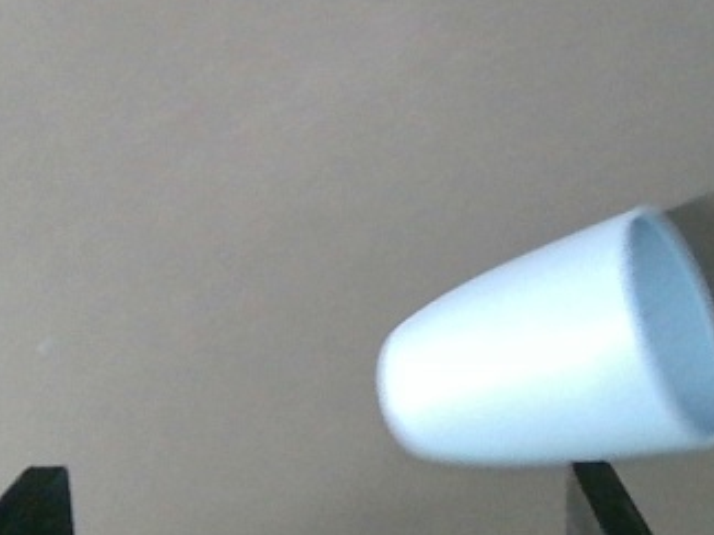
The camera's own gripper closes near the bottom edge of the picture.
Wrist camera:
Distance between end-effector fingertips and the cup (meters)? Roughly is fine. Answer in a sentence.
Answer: The gap from the gripper tips to the cup is around 0.12 m.
